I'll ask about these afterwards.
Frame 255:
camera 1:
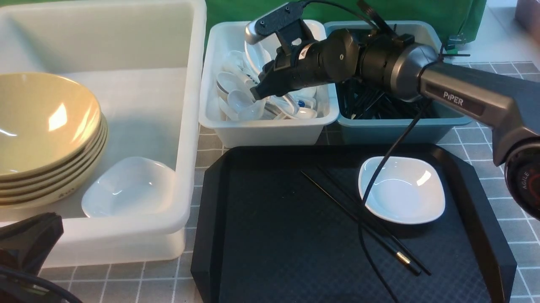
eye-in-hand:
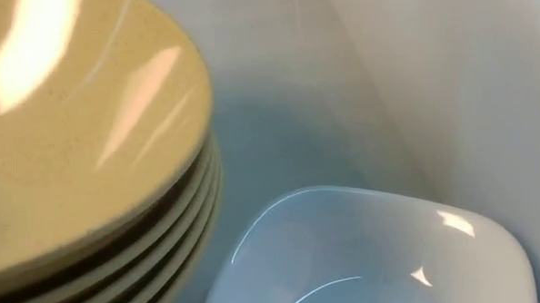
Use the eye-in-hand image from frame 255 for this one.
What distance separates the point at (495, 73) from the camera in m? 0.344
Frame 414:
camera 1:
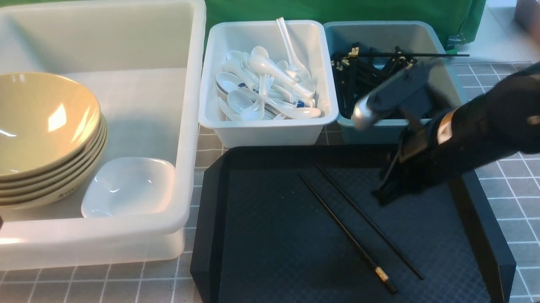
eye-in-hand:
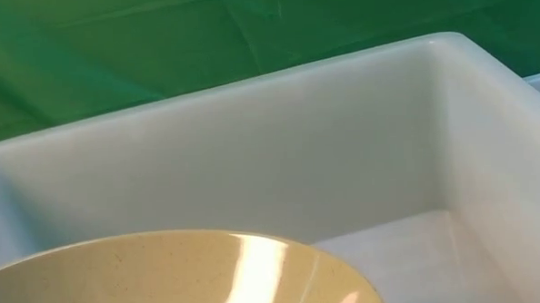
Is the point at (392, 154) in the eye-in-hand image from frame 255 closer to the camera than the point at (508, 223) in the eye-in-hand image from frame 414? Yes
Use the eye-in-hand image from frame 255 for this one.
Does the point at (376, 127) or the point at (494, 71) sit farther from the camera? point at (376, 127)
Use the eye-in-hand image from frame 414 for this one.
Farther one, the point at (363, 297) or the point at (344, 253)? point at (344, 253)
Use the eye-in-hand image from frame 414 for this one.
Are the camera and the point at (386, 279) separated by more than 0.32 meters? Yes
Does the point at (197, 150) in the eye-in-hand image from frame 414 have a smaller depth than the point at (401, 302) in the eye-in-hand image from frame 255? No
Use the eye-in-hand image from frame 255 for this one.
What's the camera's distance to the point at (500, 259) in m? 0.325
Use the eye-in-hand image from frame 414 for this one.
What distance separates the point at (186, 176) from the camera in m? 0.674
